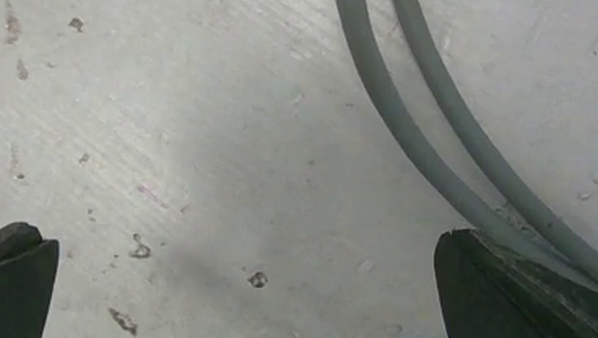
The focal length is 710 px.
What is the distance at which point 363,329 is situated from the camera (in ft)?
0.700

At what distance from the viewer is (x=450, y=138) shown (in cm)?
20.4

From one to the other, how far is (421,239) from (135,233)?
8.6 centimetres

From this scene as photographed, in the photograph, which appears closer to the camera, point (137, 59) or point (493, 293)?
point (493, 293)

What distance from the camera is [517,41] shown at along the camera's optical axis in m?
0.200

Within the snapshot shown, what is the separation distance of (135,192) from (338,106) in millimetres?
67

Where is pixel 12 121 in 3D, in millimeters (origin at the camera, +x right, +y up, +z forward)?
(-89, 15, 213)

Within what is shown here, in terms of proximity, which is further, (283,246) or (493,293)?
(283,246)

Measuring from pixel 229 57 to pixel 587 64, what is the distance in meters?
0.100

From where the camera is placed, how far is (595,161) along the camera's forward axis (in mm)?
203

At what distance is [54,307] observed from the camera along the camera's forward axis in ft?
0.720

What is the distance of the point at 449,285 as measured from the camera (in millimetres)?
148

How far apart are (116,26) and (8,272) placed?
0.106 m

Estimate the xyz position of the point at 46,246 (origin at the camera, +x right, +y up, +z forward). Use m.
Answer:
(-0.055, -0.017, 0.150)

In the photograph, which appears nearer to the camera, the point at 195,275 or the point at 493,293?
the point at 493,293

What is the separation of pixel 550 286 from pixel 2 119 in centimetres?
16.9

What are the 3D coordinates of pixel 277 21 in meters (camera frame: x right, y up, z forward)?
(-0.007, 0.043, 0.204)

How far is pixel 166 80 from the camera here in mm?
208

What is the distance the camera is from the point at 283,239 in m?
0.212

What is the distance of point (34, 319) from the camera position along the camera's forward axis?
138mm

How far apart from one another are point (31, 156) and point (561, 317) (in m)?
0.168
